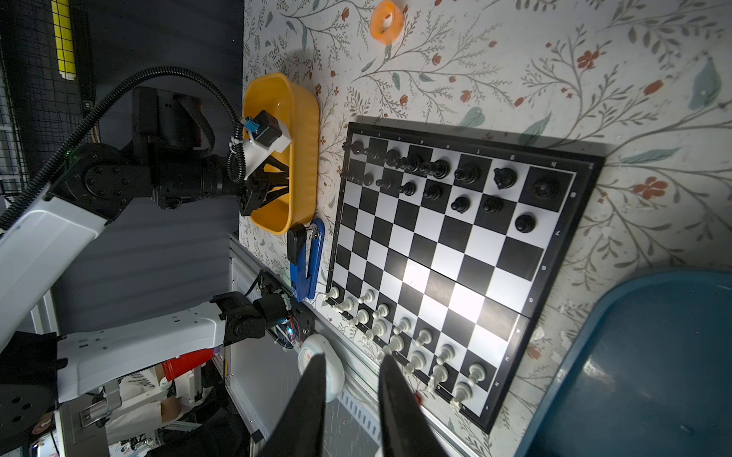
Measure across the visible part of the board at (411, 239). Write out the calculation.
Real span ≈ 27.4 cm
Endpoints: (337, 209), (546, 295)
Span in the image = √((546 − 337)² + (295 − 209)²) = 226 px
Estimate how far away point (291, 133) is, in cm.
38.9
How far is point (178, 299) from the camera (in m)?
0.71
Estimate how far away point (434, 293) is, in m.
0.31
